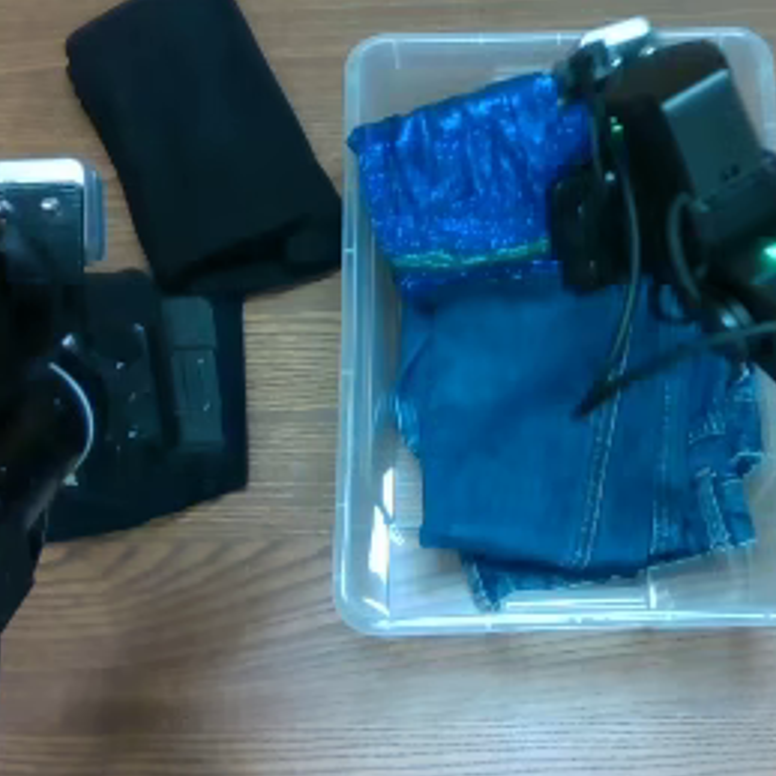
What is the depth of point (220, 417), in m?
0.600
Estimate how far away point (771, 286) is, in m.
0.582
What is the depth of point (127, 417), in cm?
57.9
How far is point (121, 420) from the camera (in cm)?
57.9
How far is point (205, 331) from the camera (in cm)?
59.2
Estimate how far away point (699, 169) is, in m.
0.616
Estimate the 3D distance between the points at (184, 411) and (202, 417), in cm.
0.8
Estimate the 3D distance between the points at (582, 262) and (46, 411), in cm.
31.5
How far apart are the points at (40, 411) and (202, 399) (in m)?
0.088
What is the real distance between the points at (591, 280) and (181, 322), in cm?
24.4
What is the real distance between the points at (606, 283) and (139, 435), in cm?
28.0
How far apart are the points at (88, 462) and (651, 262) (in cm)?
29.1
